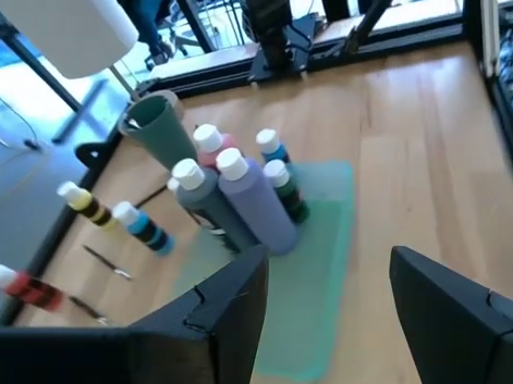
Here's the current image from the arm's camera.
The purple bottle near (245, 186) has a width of 4.4 centimetres.
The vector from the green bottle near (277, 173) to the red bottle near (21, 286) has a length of 39.6 centimetres.
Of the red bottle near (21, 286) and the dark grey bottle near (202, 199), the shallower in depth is the dark grey bottle.
